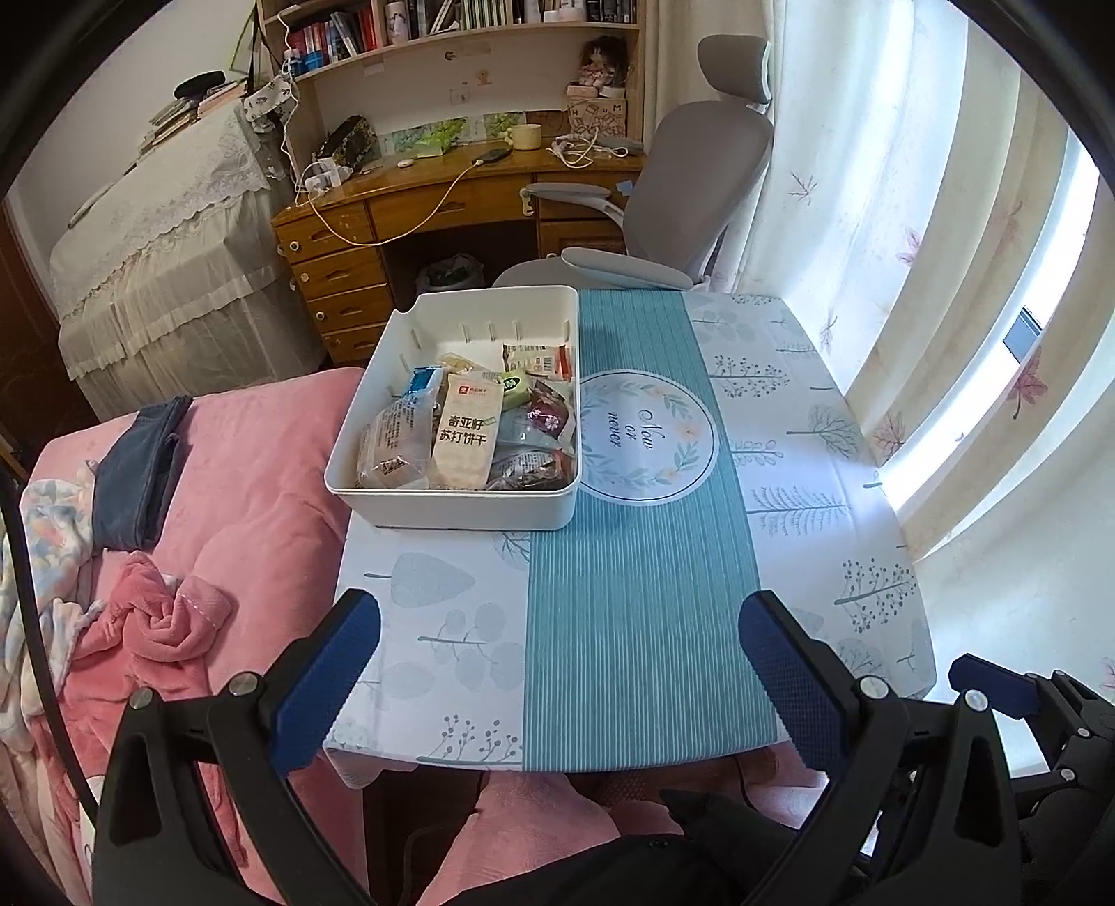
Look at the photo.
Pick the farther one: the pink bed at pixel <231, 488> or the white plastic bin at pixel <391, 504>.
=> The pink bed
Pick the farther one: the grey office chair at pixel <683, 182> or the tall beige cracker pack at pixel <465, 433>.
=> The grey office chair
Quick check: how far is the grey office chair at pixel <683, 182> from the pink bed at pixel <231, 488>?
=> 1.081 metres
